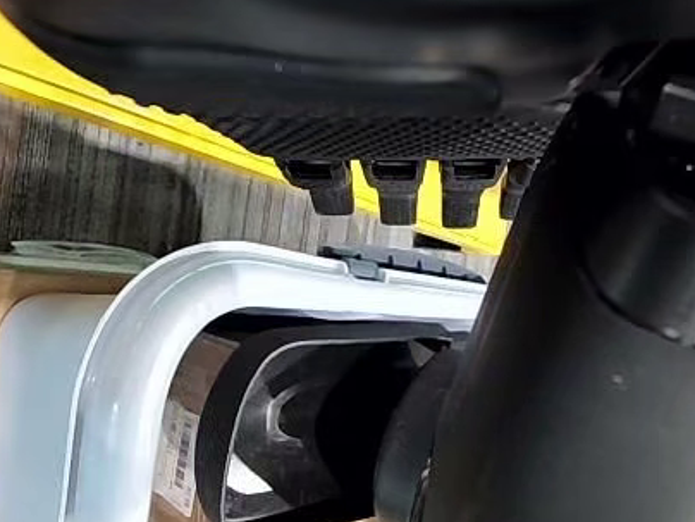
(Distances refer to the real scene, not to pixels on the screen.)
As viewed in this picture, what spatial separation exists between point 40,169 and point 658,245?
725mm

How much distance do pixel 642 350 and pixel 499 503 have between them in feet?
0.114

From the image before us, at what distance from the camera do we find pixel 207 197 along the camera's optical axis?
2.697ft

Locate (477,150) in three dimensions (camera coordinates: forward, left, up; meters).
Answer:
(0.090, -0.023, 0.019)

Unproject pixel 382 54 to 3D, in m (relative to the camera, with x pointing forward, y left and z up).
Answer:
(0.053, -0.004, 0.021)

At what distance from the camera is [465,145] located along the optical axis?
0.088 metres

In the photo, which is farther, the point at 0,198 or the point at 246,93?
the point at 0,198

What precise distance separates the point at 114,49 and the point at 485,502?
0.076 meters

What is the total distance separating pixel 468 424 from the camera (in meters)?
0.079

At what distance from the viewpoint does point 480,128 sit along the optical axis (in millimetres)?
81

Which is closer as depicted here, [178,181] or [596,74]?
[596,74]

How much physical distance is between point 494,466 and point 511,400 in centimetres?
1.2

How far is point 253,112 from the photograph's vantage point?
0.222 feet

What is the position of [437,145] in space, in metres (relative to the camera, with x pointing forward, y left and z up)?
(0.089, -0.016, 0.020)

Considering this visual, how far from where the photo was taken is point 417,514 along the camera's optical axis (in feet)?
0.331

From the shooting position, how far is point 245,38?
0.054 meters

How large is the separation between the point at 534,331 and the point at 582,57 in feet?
0.109

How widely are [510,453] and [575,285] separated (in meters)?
0.028

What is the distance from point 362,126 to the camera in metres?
0.087

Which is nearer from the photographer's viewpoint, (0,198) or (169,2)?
(169,2)

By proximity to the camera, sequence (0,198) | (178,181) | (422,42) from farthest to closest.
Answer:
1. (178,181)
2. (0,198)
3. (422,42)

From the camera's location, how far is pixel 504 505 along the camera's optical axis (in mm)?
75

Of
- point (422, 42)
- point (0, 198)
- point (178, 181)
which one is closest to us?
point (422, 42)
